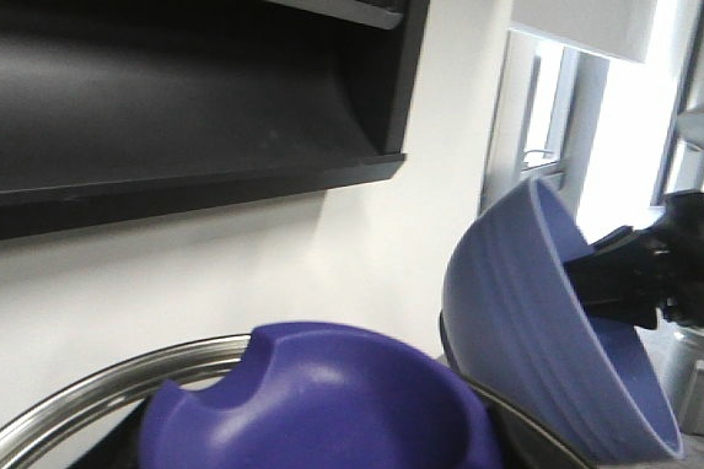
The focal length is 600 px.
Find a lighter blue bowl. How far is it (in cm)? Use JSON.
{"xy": [544, 333], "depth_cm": 24.9}
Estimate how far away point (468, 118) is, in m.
0.772
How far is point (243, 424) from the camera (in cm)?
9.9
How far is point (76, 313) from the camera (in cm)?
36.9
